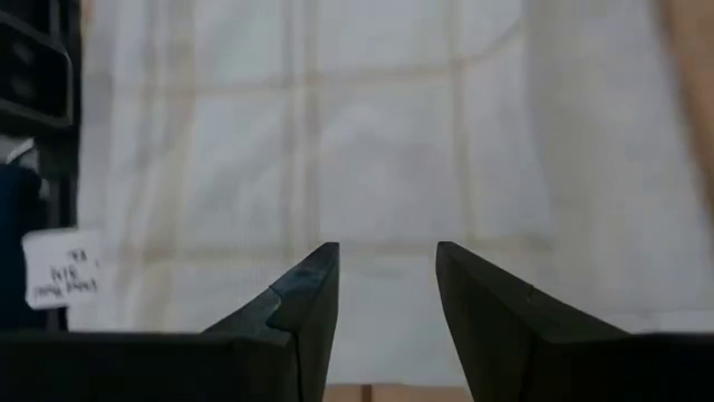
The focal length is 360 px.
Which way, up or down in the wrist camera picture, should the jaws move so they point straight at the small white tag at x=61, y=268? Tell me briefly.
Down.
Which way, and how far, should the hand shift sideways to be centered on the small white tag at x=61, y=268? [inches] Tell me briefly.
6.2 inches left or so.
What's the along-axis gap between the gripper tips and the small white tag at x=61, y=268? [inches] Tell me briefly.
2.3 inches from the fingertips.
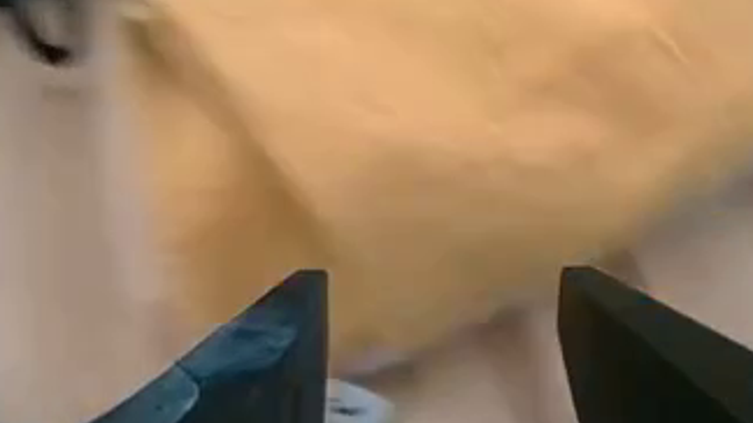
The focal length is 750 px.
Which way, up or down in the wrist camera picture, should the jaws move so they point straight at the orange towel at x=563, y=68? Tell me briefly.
Up.
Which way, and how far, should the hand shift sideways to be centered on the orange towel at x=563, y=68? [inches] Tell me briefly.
1.7 inches right or so.
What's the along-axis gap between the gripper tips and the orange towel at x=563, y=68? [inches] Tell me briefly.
4.4 inches from the fingertips.
